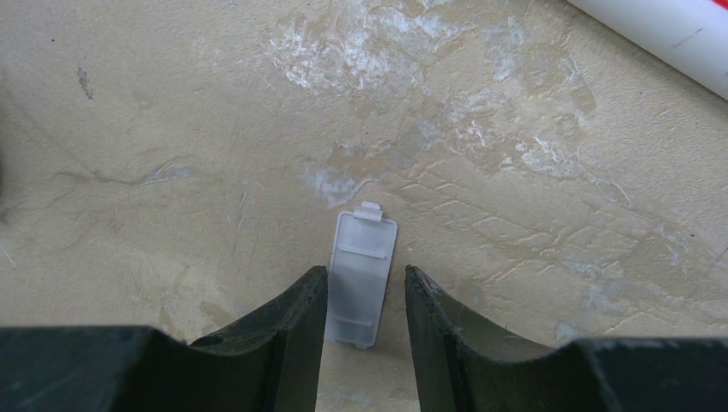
the small white cover located at (365, 236) offset from the gripper tips along pointing direction - 0.013 m.
